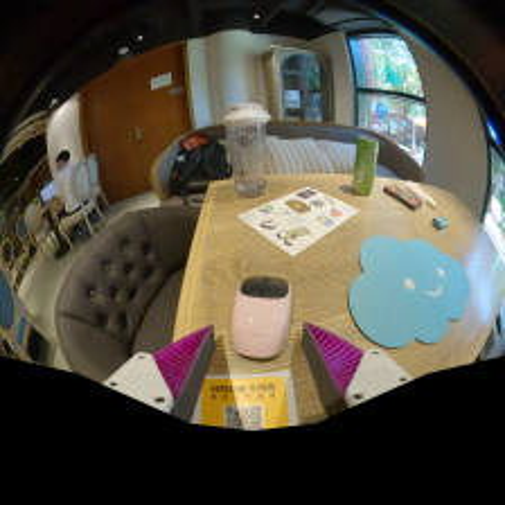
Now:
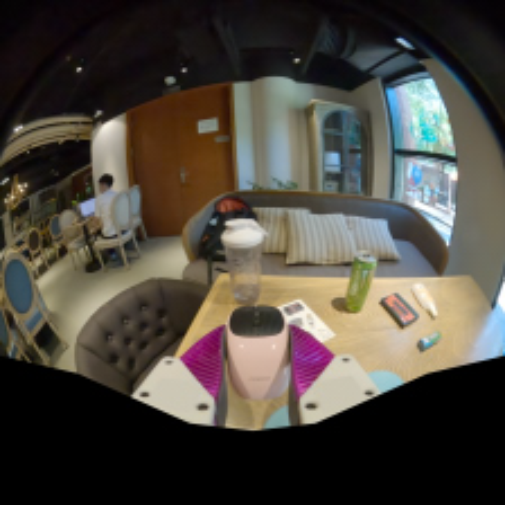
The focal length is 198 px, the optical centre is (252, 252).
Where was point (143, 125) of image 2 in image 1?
[95, 96]
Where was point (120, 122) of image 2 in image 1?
[73, 101]
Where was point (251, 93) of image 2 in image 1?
[206, 46]
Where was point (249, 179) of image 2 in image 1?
[206, 122]
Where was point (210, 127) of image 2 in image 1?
[163, 82]
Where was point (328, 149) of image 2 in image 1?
[287, 88]
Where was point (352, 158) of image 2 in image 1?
[312, 97]
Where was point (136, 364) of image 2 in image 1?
[128, 320]
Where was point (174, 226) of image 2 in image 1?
[134, 186]
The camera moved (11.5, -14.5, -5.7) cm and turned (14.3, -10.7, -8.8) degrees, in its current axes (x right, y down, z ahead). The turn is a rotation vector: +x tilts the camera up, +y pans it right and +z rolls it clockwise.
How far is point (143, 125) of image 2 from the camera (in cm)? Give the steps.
Same point in image 1: (95, 96)
Lens distortion: too large to triangulate
Depth by eye ≈ 251.2 cm
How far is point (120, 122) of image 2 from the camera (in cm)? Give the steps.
Same point in image 1: (73, 101)
Lens distortion: too large to triangulate
Depth by eye ≈ 242.5 cm
